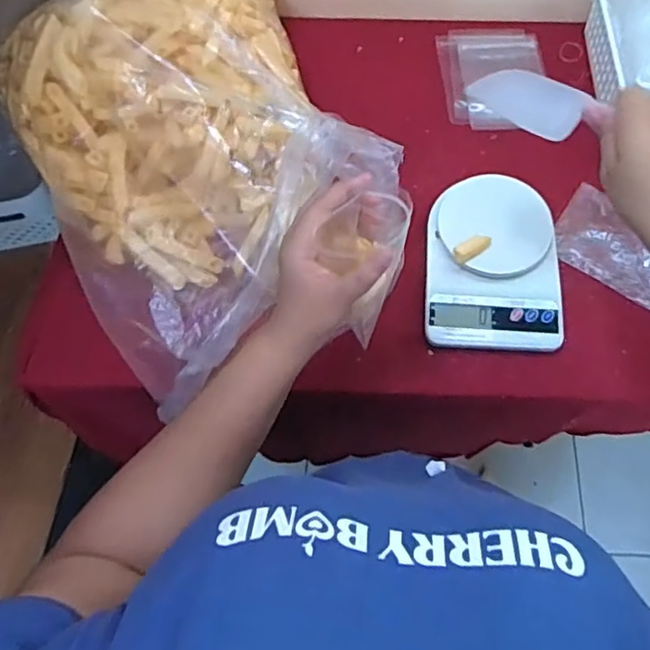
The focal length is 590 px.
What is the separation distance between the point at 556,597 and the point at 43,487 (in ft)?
2.197

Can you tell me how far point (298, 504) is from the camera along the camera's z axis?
1.009 ft

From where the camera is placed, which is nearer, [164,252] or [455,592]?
[455,592]

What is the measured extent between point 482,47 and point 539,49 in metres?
0.074

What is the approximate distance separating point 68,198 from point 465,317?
0.394 meters

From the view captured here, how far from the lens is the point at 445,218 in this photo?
586 millimetres

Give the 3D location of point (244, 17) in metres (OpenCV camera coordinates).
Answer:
(-0.082, -0.318, 0.573)

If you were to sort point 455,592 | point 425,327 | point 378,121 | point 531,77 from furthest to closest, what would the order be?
point 378,121 > point 425,327 > point 531,77 > point 455,592

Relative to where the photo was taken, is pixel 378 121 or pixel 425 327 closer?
pixel 425 327

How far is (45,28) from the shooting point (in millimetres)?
540

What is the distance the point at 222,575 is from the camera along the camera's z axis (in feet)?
0.890

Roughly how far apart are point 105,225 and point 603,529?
1183mm

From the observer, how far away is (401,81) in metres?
0.704

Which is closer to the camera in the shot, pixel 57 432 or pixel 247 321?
pixel 247 321

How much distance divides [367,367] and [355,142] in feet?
0.680

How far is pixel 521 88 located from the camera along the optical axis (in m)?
0.369

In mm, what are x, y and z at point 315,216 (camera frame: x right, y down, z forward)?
(-5, -79, 407)

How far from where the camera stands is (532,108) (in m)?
0.374

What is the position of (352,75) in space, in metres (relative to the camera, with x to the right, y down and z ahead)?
(0.036, -0.320, 0.706)

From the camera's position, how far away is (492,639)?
9.73 inches

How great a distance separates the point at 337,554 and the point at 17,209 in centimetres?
72.6

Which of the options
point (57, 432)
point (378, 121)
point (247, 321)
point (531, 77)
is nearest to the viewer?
point (531, 77)

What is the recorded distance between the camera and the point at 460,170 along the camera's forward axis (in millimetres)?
638
